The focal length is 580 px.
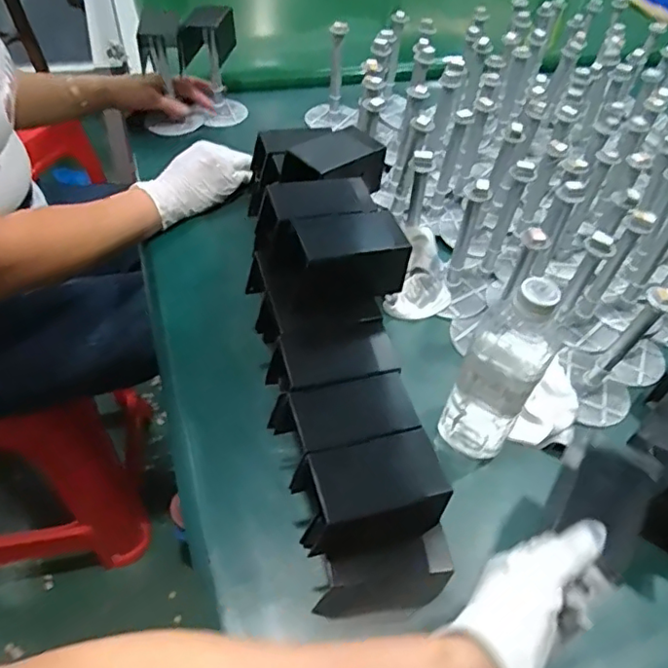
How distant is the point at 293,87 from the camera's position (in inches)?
40.79

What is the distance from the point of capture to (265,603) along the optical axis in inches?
18.17

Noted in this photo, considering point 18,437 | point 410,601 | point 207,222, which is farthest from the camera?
point 18,437

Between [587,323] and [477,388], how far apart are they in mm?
275

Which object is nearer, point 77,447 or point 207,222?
point 207,222

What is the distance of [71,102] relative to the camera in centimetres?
86.2

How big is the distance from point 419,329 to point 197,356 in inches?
10.20

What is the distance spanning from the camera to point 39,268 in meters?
0.607

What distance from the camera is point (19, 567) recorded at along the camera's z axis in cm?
111.4

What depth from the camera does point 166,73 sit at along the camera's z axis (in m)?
0.891

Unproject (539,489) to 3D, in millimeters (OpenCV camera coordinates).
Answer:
(192, 145, 537)

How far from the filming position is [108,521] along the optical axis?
108.0 centimetres

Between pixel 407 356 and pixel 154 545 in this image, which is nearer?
pixel 407 356

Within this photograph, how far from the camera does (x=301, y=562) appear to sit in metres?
0.477

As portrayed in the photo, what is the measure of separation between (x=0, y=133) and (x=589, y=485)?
0.702 metres

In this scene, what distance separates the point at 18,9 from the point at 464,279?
1837 mm

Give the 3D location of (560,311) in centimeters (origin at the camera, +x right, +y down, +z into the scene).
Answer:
(24.2, -2.4, 61.7)

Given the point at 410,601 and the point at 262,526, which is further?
the point at 262,526

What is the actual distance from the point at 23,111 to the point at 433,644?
86.1 cm

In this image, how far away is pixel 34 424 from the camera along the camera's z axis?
86.6 cm

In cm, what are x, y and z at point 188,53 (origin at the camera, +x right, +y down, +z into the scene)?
(-21.9, -42.2, 86.8)

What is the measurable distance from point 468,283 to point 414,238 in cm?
10.8

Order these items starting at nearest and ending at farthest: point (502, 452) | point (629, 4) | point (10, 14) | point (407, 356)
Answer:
point (502, 452) < point (407, 356) < point (629, 4) < point (10, 14)
